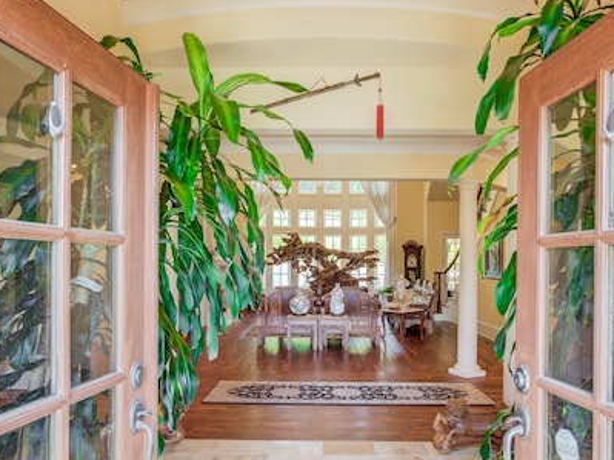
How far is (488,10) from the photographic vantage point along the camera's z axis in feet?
9.56

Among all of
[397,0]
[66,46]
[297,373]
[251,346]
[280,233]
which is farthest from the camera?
[280,233]

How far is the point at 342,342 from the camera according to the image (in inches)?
258

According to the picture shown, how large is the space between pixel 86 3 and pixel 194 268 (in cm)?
187

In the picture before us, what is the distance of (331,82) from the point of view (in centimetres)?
337

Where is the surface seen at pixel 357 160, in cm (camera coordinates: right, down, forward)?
(60, -79, 505)

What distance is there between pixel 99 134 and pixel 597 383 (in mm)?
1363

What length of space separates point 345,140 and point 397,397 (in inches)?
107

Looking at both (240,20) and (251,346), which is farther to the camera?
(251,346)

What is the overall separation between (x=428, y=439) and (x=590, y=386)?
2.42 metres

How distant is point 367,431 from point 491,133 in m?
2.68

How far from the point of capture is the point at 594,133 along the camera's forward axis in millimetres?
1071

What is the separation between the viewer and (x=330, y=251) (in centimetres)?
712

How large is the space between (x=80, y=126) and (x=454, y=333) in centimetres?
761

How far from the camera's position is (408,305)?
780 centimetres

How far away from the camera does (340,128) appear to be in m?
3.46

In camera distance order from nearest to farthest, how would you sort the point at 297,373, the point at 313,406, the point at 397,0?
1. the point at 397,0
2. the point at 313,406
3. the point at 297,373

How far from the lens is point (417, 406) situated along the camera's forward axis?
150 inches

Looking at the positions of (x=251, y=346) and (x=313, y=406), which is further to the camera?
(x=251, y=346)

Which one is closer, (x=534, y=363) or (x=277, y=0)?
(x=534, y=363)

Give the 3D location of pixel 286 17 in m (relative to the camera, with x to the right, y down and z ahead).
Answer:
(-0.12, -1.37, 2.94)

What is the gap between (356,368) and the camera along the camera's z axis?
17.0 feet

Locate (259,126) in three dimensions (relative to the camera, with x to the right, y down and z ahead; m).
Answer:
(-0.38, -0.83, 3.61)
